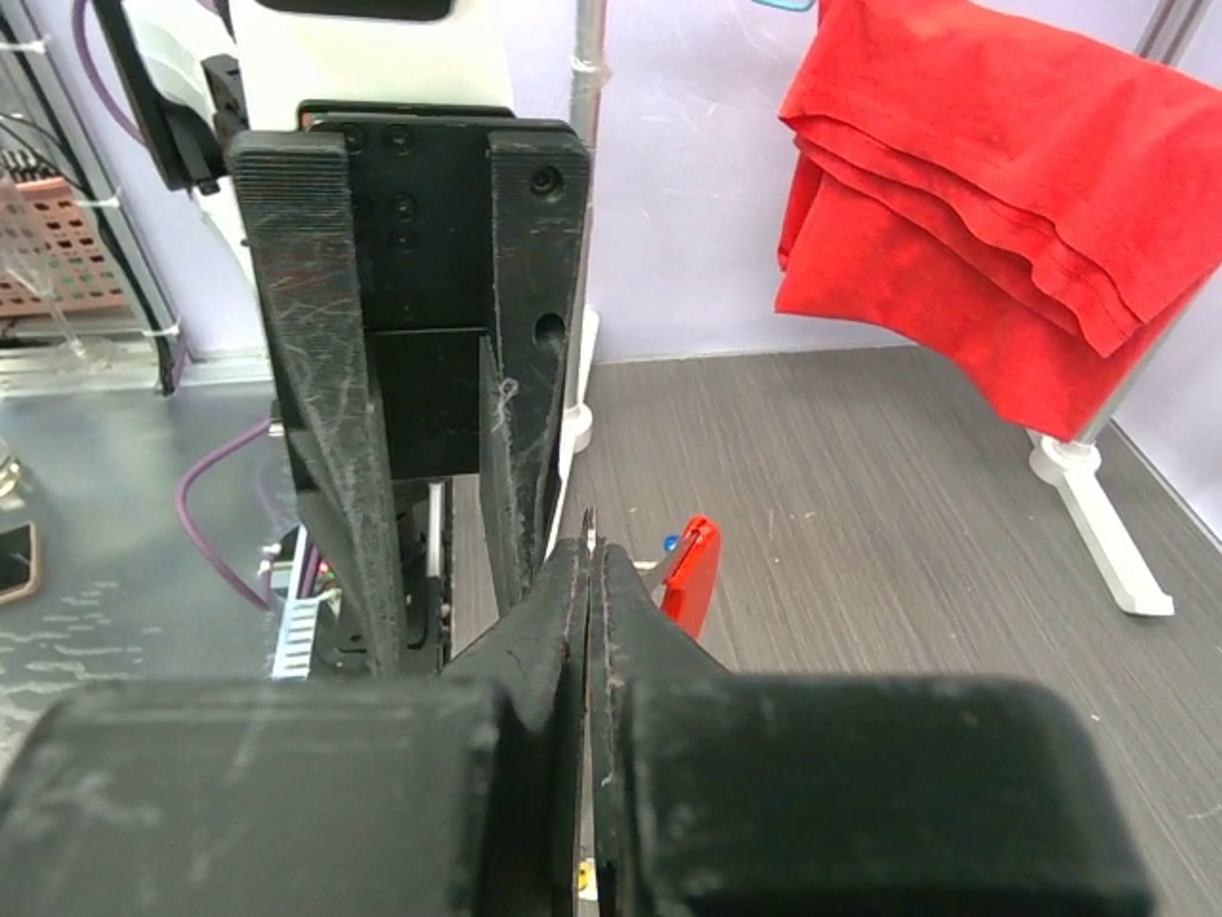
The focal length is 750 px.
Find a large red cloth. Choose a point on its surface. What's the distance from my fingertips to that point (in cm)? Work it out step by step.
Where the fingertips would meet: pixel (589, 557), depth: about 14.9 cm
Large red cloth: pixel (1007, 191), depth: about 50.9 cm
Ahead = object depth - fingertip depth = 50.9 - 14.9 = 36.0 cm
Right of the fingertips: about 28.0 cm
Down from the fingertips: about -20.6 cm
Straight-line distance = sqrt(ahead^2 + right^2 + down^2) = sqrt(36.0^2 + 28.0^2 + (-20.6)^2) = 50.0 cm
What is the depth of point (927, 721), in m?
0.033
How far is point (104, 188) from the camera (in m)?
0.690
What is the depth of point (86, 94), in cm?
64.5
